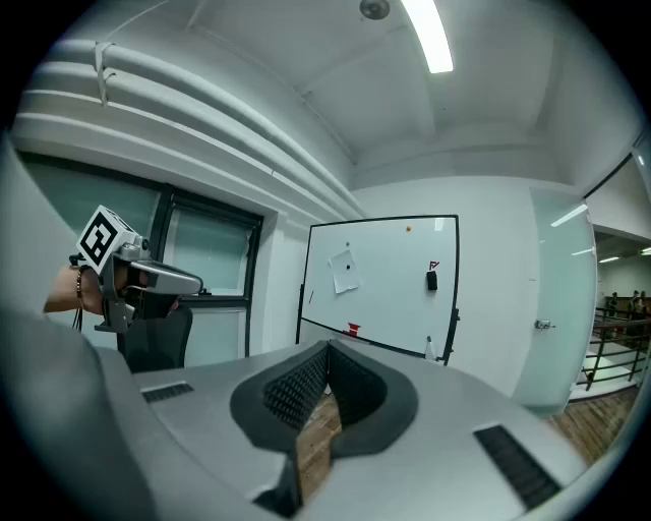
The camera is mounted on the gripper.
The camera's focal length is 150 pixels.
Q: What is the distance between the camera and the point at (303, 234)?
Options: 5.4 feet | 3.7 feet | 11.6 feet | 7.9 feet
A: 5.4 feet
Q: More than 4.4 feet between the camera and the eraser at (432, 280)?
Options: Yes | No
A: No
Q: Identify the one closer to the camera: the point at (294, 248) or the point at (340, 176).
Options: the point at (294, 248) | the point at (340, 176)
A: the point at (294, 248)
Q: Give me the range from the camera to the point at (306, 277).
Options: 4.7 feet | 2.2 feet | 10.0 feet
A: 4.7 feet
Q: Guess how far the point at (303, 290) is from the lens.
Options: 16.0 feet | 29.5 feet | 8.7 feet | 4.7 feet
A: 4.7 feet
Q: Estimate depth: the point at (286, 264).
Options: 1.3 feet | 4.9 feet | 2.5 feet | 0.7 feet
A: 4.9 feet
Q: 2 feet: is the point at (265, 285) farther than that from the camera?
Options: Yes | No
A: Yes
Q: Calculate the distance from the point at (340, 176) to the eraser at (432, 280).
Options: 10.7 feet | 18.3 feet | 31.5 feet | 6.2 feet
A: 6.2 feet
